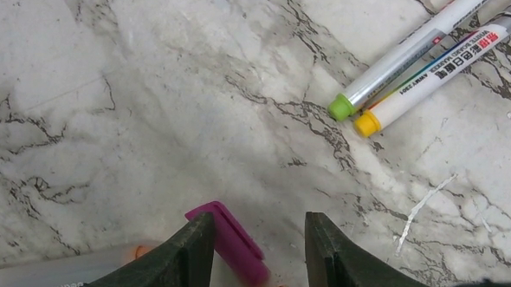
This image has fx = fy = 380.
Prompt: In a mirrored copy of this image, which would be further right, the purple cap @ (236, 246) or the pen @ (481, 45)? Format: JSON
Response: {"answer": "the purple cap"}

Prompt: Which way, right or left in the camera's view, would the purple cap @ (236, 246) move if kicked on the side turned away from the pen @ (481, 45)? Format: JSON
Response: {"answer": "right"}

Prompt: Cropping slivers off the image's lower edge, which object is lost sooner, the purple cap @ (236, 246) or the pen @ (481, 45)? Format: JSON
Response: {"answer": "the purple cap"}

